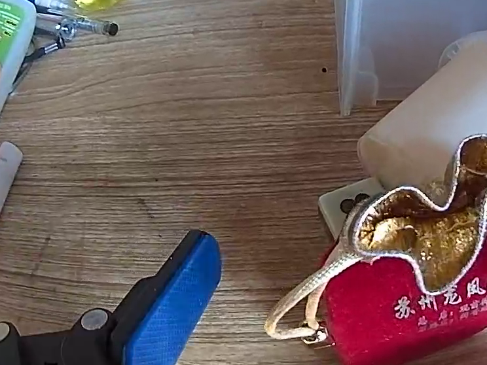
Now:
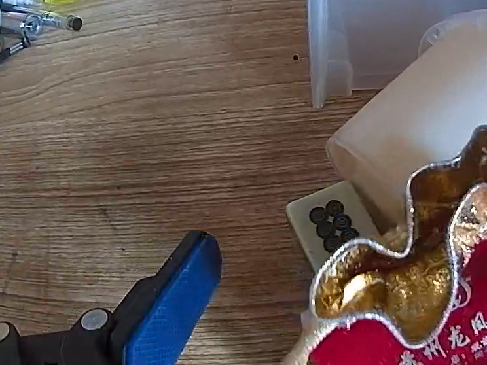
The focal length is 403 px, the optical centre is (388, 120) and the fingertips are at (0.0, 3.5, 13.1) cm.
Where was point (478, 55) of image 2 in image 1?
out of view
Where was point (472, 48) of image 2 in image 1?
[486, 61]
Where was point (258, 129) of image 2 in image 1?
[289, 132]
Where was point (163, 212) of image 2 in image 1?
[200, 203]
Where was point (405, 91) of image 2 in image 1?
[427, 98]
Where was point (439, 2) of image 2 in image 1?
[458, 23]
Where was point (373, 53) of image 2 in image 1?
[397, 67]
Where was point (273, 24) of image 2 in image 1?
[303, 39]
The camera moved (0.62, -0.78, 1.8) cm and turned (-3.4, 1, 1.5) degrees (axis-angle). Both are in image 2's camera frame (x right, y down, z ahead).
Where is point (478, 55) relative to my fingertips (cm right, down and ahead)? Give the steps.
Same point in image 1: out of view, so can't triangulate
Depth ~ 11.3 cm
Right of the camera = (x - centre x) * depth / focal length = (478 - 388) * 11.3 / 403 = 2.5 cm
Down from the camera = (y - centre y) * depth / focal length = (55 - 120) * 11.3 / 403 = -1.8 cm
From the fingertips = (right, down, depth) - fingertips = (2.5, -1.8, 11.3) - (0.0, 3.5, 13.1) = (2.5, -5.3, -1.8) cm
Between the fingers? no
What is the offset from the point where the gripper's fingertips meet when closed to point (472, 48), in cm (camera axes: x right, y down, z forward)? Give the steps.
Same point in image 1: (486, 61)
Lens distortion: small
Without the rotation = (486, 61) rotated by (3.4, -1, -1.5) degrees = (478, 34)
Shift in y = 34 - 48 = -14 px
Pixels from centre = 34 - 120 = -86 px
Depth = (focal length * move down - pixels from centre * move ahead) / shift = (403 * (-0.78) - (-86) * 1.8) / (-14) = (-314.34 - (-154.8)) / (-14) = -159.54 / (-14) = 11.4 cm
Right of the camera = (x - centre x) * depth / focal length = (472 - 388) * 11.4 / 403 = 2.4 cm
Down from the camera = (y - centre y) * depth / focal length = (48 - 120) * 11.4 / 403 = -2.0 cm
From the fingertips = (right, down, depth) - fingertips = (2.4, -2.0, 11.4) - (0.0, 3.5, 13.1) = (2.4, -5.5, -1.7) cm
Between the fingers? no
